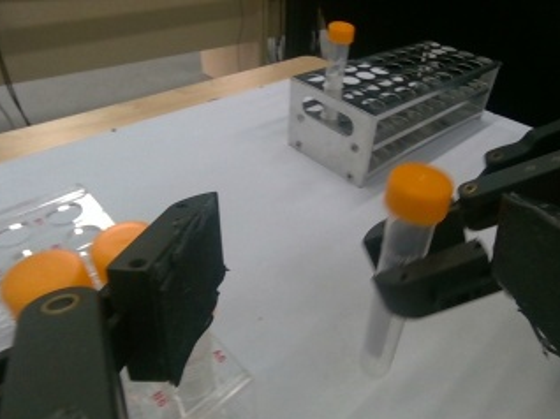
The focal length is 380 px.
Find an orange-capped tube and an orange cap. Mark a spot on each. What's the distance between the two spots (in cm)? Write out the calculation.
Orange-capped tube: at (117, 236), depth ≈ 11.8 cm
Orange cap: at (421, 187), depth ≈ 11.9 cm
Gap across the image ≈ 9.6 cm
Depth gap = 11.9 - 11.8 = 0.1 cm
Total distance = √(gap across the image² + depth gap²) = √(9.6² + 0.1²) = 9.6 cm
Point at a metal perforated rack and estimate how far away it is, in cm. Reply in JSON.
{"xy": [418, 87], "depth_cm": 36.2}
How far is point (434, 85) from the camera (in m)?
0.372
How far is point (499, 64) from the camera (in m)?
0.444
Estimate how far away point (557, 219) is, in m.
0.078
